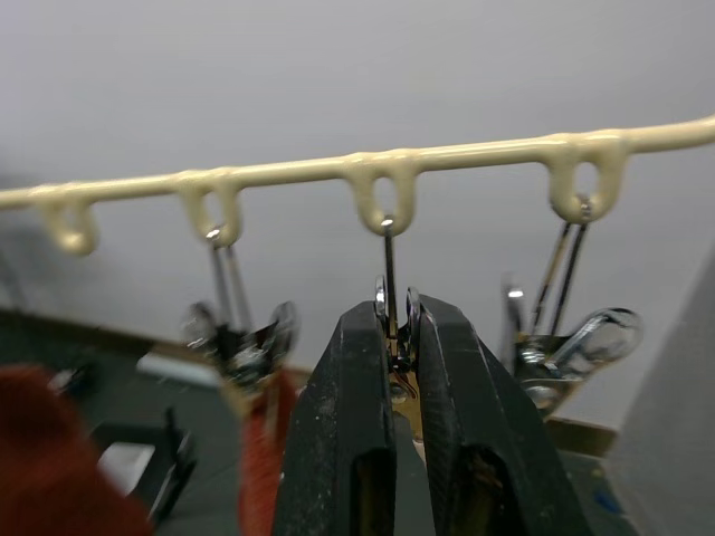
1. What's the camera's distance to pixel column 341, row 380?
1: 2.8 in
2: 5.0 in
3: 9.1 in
1: 2.8 in
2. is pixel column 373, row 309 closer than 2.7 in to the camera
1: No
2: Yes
1: No
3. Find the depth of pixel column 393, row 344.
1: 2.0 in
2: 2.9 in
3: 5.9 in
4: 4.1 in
4: 4.1 in
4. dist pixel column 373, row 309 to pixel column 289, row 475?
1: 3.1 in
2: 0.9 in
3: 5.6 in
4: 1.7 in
4: 1.7 in
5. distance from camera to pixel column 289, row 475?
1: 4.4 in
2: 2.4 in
2: 2.4 in
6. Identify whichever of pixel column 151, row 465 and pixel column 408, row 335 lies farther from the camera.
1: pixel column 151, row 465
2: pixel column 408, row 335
1: pixel column 151, row 465
